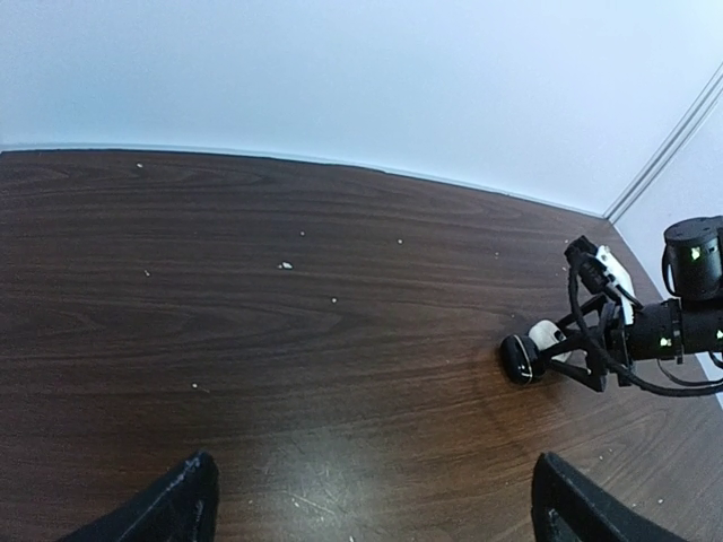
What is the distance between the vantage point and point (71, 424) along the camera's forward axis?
190 mm

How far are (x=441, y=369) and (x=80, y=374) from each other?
0.972 feet

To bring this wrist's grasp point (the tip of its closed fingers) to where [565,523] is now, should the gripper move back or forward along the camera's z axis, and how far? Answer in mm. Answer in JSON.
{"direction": "back", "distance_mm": 20}

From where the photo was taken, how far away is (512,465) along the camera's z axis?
11.42 inches

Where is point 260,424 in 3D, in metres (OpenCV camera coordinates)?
(-0.078, 0.099, 0.246)

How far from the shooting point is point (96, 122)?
0.346 m

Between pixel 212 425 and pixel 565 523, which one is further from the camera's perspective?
pixel 212 425

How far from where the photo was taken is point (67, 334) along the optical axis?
0.224 m

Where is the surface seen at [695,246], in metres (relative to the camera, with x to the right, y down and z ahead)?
(0.272, -0.030, 0.239)

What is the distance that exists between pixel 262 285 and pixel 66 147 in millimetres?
320

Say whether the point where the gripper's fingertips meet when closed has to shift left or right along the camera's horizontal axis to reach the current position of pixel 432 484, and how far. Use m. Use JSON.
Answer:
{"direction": "right", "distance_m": 0.045}

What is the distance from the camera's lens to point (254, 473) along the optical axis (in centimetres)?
22.3

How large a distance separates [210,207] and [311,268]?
0.405ft

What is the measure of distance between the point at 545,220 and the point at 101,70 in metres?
0.684

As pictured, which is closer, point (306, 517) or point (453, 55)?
point (306, 517)

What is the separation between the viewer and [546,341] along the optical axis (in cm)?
37.2

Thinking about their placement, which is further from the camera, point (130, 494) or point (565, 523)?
point (130, 494)

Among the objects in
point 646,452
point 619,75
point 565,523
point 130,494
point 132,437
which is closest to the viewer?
point 565,523

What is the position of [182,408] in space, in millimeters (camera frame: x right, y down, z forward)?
(-131, 87, 232)

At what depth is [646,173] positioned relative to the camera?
2.264 feet

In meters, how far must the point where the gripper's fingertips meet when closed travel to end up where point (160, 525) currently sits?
0.056

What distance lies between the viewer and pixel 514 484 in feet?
0.916

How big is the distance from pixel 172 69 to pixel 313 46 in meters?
0.162

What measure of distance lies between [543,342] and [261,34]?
44.9 centimetres

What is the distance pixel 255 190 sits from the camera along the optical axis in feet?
1.299

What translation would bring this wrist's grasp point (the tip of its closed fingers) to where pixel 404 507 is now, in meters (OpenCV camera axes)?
(0.023, 0.109, 0.148)

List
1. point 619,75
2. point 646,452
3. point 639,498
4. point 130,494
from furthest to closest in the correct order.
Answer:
point 619,75 → point 646,452 → point 639,498 → point 130,494
